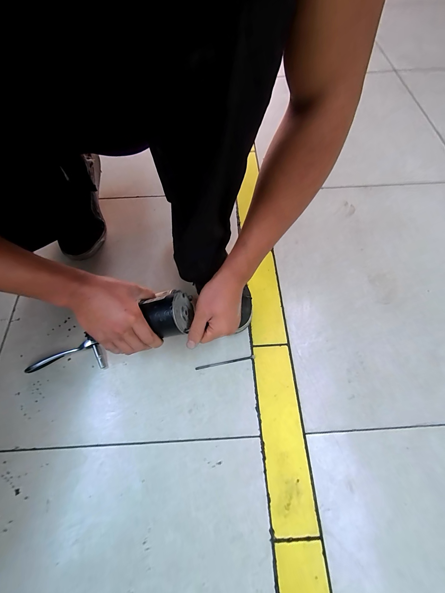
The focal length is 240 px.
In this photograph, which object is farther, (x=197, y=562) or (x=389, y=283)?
(x=389, y=283)

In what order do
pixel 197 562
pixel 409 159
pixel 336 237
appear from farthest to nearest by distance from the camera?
pixel 409 159 > pixel 336 237 > pixel 197 562

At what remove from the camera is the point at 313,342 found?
50.1cm

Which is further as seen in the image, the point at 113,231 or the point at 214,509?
the point at 113,231

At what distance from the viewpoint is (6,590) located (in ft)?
1.140

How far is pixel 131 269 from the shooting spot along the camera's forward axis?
588 mm

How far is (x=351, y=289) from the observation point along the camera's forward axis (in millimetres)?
553

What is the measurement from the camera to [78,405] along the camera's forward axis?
1.490 ft

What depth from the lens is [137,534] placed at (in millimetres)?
372

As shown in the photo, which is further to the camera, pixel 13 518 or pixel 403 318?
pixel 403 318

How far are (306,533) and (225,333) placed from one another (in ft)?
1.102

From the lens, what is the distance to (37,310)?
52.7 centimetres

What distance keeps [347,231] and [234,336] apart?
40.8 centimetres

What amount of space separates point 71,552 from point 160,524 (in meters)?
0.138

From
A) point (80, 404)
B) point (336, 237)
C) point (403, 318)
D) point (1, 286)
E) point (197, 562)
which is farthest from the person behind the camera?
point (336, 237)

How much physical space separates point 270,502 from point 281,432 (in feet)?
0.337

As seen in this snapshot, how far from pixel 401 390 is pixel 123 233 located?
715 mm

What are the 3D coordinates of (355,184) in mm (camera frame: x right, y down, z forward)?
(390, -329, 697)

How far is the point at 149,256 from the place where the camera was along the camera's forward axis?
1.972ft

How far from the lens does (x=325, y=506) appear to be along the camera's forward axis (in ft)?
1.255

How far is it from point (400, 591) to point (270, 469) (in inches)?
8.93

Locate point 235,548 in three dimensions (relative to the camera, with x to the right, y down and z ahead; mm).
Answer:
(19, 385, 364)

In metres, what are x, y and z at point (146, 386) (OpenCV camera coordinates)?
(-0.148, 0.175, 0.464)
